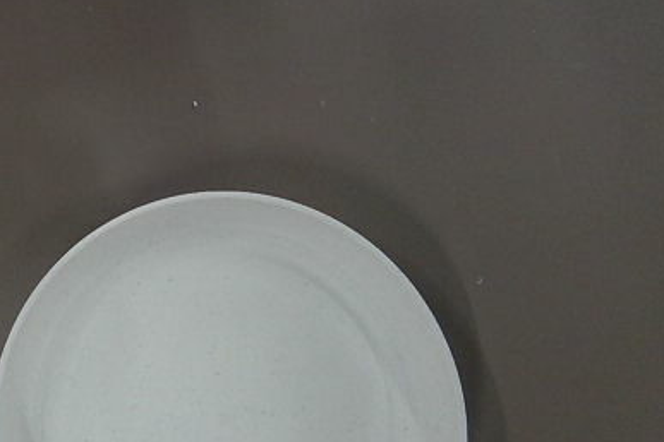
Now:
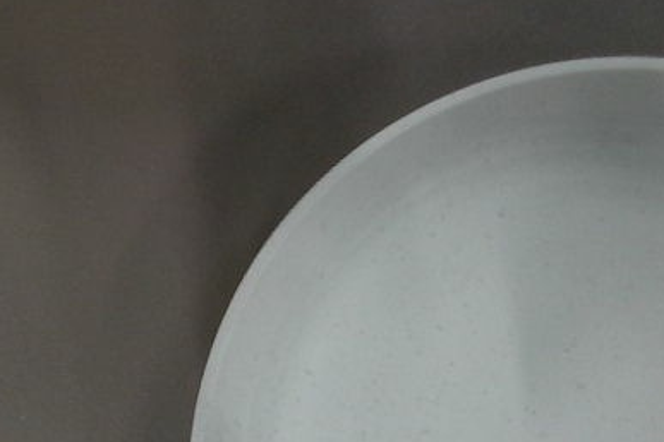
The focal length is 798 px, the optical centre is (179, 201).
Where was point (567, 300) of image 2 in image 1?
[210, 325]
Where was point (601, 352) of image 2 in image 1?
[231, 353]
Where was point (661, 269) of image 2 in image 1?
[261, 304]
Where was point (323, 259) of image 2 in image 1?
[69, 311]
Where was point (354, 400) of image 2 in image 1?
[95, 391]
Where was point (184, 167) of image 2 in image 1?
out of view
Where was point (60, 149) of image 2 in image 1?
out of view
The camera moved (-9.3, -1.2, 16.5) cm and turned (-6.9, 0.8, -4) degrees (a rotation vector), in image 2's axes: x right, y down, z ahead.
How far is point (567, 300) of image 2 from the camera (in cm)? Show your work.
Match in image 1: (210, 325)
Lens distortion: small
Without the rotation = (210, 325) rotated by (6.9, -0.8, 4) degrees = (193, 229)
Shift in x = 193 - 567 = -374 px
Pixels from centre = 193 - 179 = 14 px
Depth = (focal length * move right - pixels from centre * move ahead) / shift = (798 * (-9.3) - 14 * 16.5) / (-374) = (-7421.4 - 231) / (-374) = -7652.4 / (-374) = 20.5 cm
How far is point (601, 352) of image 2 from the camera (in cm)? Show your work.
Match in image 1: (231, 353)
Lens distortion: small
Without the rotation = (231, 353) rotated by (6.9, -0.8, 4) degrees = (212, 258)
Shift in x = 212 - 601 = -389 px
Pixels from centre = 212 - 179 = 33 px
Depth = (focal length * move right - pixels from centre * move ahead) / shift = (798 * (-9.3) - 33 * 16.5) / (-389) = (-7421.4 - 544.5) / (-389) = -7965.9 / (-389) = 20.5 cm
